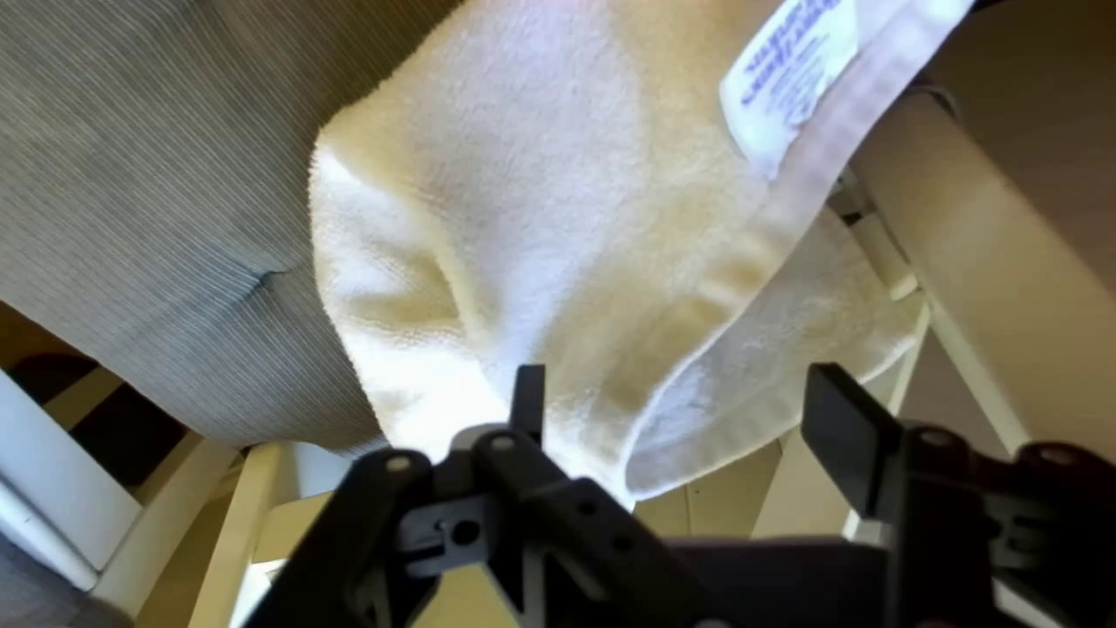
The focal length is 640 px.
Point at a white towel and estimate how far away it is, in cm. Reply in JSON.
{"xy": [540, 192], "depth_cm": 18.0}
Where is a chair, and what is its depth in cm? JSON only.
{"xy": [994, 262], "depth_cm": 16.3}
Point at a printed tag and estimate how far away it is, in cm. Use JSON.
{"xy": [793, 79], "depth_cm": 16.3}
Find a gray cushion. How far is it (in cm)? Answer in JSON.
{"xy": [175, 175], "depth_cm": 25.0}
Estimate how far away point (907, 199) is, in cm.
18.7
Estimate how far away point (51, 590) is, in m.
0.51
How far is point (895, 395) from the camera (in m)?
0.18
